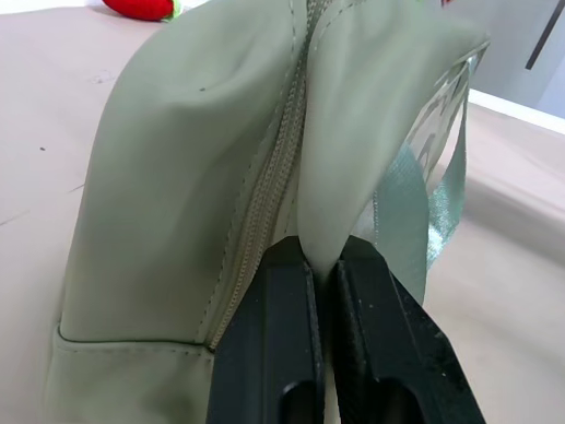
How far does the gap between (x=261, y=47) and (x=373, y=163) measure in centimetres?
3.8

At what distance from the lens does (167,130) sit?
0.10 meters

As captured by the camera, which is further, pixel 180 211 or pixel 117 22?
pixel 117 22

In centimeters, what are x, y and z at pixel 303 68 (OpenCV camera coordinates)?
(0.5, -3.2, 9.7)

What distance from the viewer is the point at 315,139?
0.286ft

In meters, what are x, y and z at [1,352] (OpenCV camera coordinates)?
(-0.122, 0.061, 0.181)

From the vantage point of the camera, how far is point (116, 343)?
0.354ft

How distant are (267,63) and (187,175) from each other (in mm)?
30

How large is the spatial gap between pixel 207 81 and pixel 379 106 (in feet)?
0.13

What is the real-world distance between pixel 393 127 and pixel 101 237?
7.0 centimetres

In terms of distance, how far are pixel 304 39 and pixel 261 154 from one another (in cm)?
2.7

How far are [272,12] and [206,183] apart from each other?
43 mm

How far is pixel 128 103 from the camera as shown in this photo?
0.319 feet

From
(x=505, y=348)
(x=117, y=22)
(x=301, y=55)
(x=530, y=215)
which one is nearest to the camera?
(x=301, y=55)

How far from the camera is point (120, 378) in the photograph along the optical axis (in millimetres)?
112

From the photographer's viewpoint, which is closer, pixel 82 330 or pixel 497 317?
pixel 82 330

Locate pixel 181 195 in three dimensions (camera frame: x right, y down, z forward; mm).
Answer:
(-23, -4, 99)

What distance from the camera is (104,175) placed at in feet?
0.32

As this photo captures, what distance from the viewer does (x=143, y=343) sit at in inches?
4.24

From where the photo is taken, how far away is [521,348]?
25.2 cm

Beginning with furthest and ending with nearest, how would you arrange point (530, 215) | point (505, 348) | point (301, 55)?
point (530, 215) → point (505, 348) → point (301, 55)

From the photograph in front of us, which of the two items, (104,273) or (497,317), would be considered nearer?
(104,273)

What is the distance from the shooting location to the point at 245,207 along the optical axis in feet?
0.33
